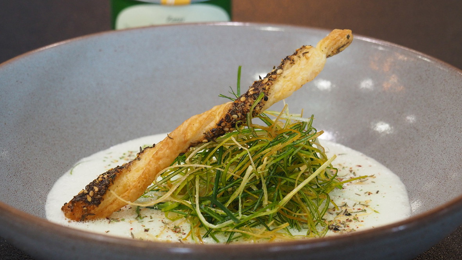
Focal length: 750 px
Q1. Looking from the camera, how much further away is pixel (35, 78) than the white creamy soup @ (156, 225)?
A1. Around 7.7 cm.

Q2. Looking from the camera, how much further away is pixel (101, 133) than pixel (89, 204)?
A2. Around 9.3 cm.

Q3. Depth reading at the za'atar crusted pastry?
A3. Around 31.0 cm.

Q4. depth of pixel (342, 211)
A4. Around 31.9 cm.

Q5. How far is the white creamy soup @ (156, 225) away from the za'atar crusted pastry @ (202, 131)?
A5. Around 4.3 cm.

